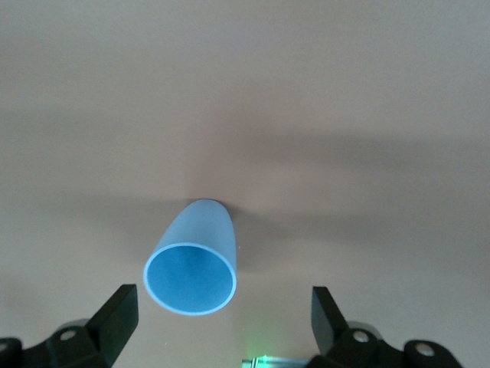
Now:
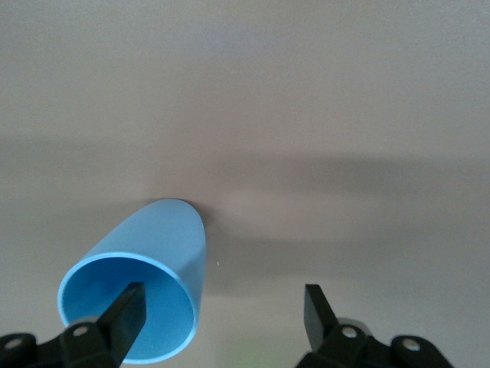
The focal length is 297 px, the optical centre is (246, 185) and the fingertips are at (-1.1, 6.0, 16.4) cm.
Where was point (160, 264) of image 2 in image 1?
[213, 250]
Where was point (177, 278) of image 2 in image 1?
[224, 260]
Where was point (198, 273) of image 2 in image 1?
[233, 255]
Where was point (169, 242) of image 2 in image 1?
[214, 234]
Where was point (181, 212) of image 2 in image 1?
[215, 209]
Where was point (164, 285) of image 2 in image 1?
[212, 265]
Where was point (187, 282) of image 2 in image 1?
[230, 262]
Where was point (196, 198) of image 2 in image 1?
[225, 198]
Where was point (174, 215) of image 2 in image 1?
[210, 212]
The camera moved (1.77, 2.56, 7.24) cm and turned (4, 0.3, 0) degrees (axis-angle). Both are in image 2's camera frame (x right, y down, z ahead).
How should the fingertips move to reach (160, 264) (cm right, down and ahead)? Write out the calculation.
Match in image 1: (213, 250)
Lens distortion: small
With the camera's turn undone = (213, 250) rotated by (-4, -0.3, 0) degrees = (211, 272)
Disparity in x = 211 − 160 = 51 px
Pixels from centre = 211 − 246 = -35 px
Depth = (focal length × move right − pixels from centre × move ahead) / disparity = (297 × 1.77 − (-35) × 7.24) / 51 = (525.69 − (-253.4)) / 51 = 779.09 / 51 = 15.3 cm
Right of the camera = (x − centre x) × depth / focal length = (160 − 246) × 15.3 / 297 = -4.4 cm
Down from the camera = (y − centre y) × depth / focal length = (264 − 185) × 15.3 / 297 = 4.1 cm
From the fingertips = (right, down, depth) − fingertips = (-4.4, 4.1, 15.3) − (-1.1, 6.0, 16.4) = (-3.3, -1.9, -1.1) cm
Is that point where the fingertips would close? no
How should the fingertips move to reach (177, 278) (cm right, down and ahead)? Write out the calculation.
Match in image 1: (224, 260)
Lens distortion: small
With the camera's turn undone = (224, 260) rotated by (-4, -0.3, 0) degrees = (222, 283)
Disparity in x = 222 − 177 = 45 px
Pixels from centre = 222 − 246 = -24 px
Depth = (focal length × move right − pixels from centre × move ahead) / disparity = (297 × 1.77 − (-24) × 7.24) / 45 = (525.69 − (-173.76)) / 45 = 699.45 / 45 = 15.5 cm
Right of the camera = (x − centre x) × depth / focal length = (177 − 246) × 15.5 / 297 = -3.6 cm
Down from the camera = (y − centre y) × depth / focal length = (278 − 185) × 15.5 / 297 = 4.9 cm
From the fingertips = (right, down, depth) − fingertips = (-3.6, 4.9, 15.5) − (-1.1, 6.0, 16.4) = (-2.5, -1.1, -0.9) cm
Is that point where the fingertips would close? maybe
